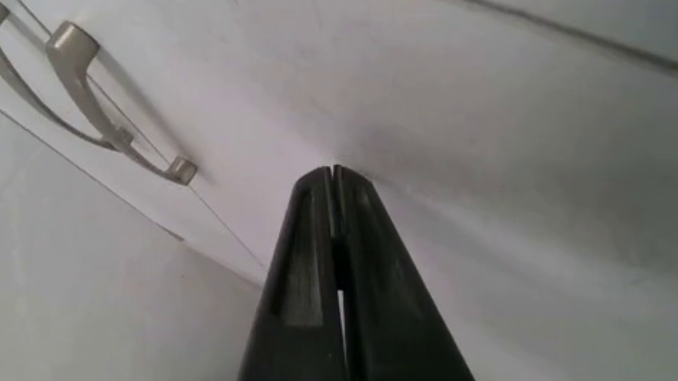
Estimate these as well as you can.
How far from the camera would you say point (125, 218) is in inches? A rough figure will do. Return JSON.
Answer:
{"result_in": 38}
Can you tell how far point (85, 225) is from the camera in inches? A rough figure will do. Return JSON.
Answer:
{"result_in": 38}
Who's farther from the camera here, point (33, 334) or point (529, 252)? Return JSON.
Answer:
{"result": "point (33, 334)"}
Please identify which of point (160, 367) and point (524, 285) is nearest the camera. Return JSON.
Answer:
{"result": "point (524, 285)"}
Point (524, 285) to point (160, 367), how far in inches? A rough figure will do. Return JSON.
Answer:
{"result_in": 35}
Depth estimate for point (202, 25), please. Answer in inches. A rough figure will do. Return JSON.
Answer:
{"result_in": 5}
